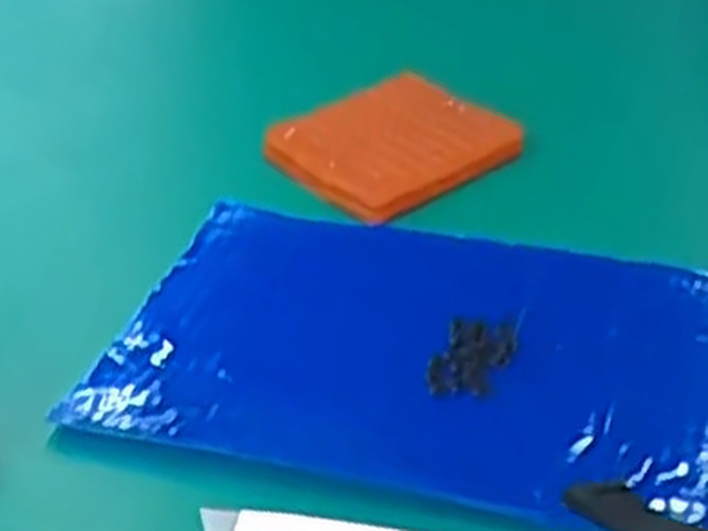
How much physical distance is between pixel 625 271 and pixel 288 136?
0.169 metres

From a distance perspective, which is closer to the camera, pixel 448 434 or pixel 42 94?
pixel 448 434

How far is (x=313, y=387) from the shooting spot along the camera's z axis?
393 millimetres

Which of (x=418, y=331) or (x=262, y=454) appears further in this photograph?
(x=418, y=331)

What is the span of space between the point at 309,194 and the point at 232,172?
36 mm

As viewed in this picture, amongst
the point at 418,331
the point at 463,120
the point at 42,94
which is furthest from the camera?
the point at 42,94

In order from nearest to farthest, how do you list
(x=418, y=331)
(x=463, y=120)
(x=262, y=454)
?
1. (x=262, y=454)
2. (x=418, y=331)
3. (x=463, y=120)

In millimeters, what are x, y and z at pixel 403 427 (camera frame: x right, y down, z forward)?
(16, 53, 380)

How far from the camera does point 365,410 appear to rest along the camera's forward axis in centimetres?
38.7

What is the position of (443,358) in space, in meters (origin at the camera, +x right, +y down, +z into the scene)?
(0.031, 0.033, 0.409)

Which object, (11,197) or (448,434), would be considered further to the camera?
(11,197)

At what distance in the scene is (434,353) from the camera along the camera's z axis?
413 mm

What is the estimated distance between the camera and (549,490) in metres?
0.352

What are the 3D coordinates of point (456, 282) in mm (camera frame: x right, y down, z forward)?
(38, 6, 435)

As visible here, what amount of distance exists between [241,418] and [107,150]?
0.204 metres

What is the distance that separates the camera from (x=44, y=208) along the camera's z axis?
0.518 metres

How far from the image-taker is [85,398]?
1.302 feet

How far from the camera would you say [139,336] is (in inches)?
16.72

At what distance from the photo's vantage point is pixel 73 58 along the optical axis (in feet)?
2.020

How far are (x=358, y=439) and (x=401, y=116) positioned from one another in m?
0.202

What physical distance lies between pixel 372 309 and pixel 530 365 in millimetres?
63

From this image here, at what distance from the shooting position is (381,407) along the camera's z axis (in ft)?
1.277
